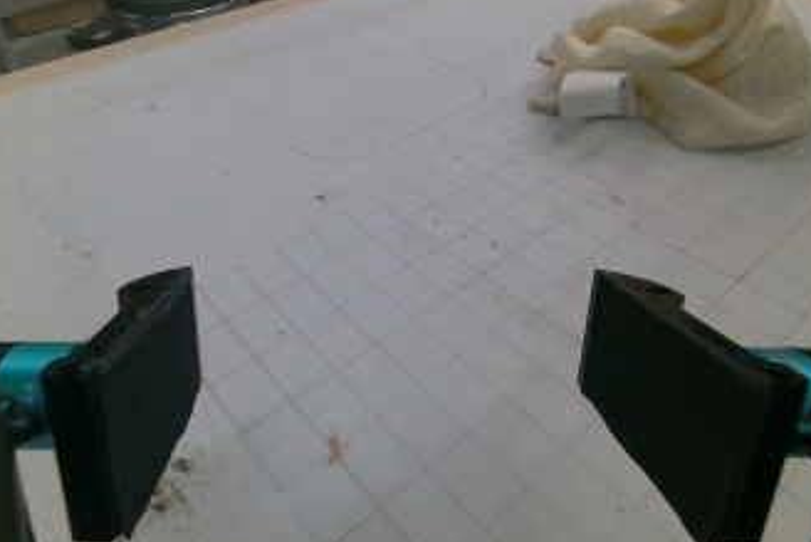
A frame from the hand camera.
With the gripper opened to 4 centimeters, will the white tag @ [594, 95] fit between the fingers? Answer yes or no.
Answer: Yes.
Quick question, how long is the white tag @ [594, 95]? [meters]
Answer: 0.041 meters.
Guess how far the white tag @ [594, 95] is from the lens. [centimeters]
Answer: 30.5 centimeters.
